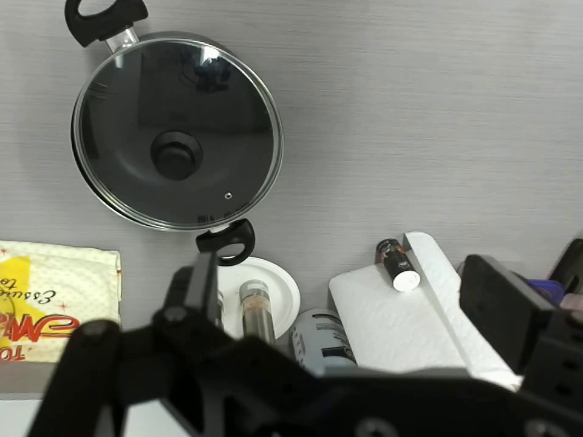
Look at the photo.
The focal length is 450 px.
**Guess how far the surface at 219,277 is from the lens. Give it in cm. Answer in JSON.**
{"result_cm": 75.3}

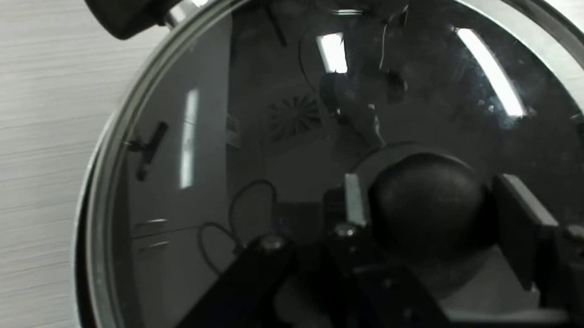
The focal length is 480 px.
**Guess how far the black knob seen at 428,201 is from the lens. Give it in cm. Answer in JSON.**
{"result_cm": 15.2}

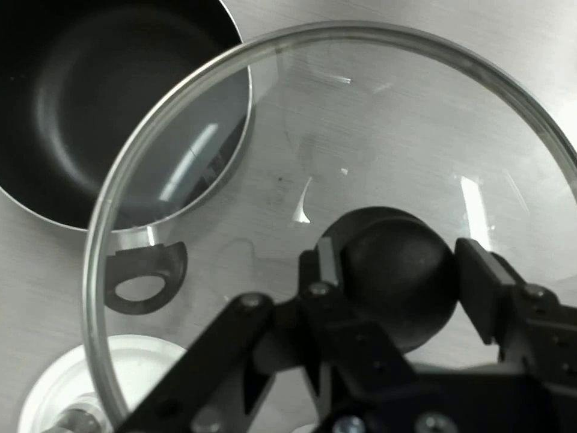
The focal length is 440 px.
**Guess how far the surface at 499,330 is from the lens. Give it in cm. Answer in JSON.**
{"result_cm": 13.0}

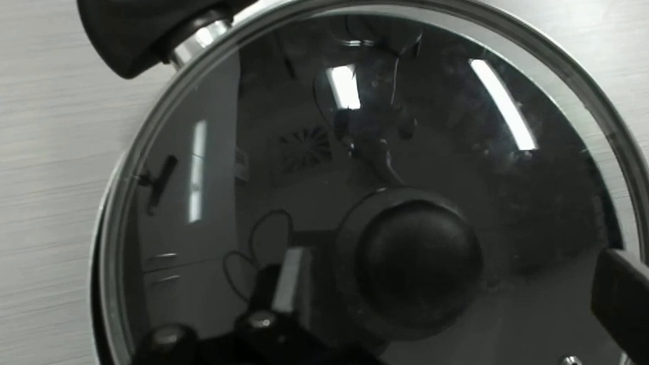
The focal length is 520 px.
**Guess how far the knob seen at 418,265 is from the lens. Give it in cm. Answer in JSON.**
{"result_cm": 17.4}

